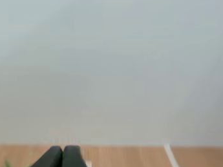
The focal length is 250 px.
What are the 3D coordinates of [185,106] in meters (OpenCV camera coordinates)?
(0.145, 0.046, 0.508)

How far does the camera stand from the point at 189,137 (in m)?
0.533

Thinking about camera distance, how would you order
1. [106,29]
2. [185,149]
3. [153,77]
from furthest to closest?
[185,149] → [153,77] → [106,29]

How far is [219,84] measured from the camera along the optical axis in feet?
1.630

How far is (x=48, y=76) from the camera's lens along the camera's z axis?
470 mm

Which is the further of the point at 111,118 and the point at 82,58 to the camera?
the point at 111,118

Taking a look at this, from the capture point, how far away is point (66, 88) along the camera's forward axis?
480mm

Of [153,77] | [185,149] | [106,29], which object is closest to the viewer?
[106,29]

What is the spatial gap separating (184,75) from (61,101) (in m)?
0.241

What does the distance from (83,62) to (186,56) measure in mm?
190

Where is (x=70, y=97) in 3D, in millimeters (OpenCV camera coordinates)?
(-80, 28, 487)

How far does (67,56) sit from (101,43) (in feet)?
0.217

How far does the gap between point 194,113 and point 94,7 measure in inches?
11.21

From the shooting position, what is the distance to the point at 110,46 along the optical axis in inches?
18.03

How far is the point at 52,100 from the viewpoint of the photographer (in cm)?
48.7

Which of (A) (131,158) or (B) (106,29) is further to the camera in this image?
(A) (131,158)

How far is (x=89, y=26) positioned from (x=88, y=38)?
0.022 m

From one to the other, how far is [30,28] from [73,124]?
0.676 ft

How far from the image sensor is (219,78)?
492 millimetres

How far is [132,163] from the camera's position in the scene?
477 mm

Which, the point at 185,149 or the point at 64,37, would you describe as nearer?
the point at 64,37

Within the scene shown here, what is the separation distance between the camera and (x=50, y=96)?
48.4 cm

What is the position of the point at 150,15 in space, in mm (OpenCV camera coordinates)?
(68, -119, 445)
